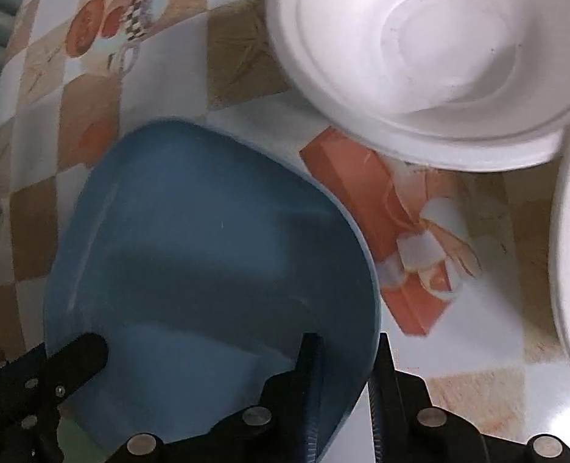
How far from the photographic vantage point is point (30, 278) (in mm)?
224

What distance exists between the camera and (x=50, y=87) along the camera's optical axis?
22.7 cm

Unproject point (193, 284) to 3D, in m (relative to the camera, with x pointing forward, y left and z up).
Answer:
(0.147, 0.037, -0.021)

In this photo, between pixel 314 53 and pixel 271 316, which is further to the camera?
pixel 271 316

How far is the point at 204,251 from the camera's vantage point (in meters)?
0.15

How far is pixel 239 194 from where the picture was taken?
141mm

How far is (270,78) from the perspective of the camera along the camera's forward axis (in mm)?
165

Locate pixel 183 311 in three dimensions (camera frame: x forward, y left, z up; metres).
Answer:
(0.147, 0.042, -0.032)

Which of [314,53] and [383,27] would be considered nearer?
[314,53]

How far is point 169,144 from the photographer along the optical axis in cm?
14.9

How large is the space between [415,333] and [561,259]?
7.1 cm

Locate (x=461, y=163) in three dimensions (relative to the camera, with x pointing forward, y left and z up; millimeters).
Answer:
(94, -48, 19)

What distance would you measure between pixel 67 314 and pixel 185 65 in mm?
138

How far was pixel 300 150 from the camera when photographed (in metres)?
0.16

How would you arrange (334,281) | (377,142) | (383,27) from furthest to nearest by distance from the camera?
(383,27) → (334,281) → (377,142)

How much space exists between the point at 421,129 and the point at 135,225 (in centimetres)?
12.2

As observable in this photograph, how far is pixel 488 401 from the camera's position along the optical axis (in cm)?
12.6

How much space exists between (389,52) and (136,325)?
0.16 metres

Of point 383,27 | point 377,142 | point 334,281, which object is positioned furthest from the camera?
point 383,27

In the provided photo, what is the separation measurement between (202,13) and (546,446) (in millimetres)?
233

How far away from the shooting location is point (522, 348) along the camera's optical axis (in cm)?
12.2

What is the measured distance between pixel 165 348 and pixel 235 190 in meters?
0.07
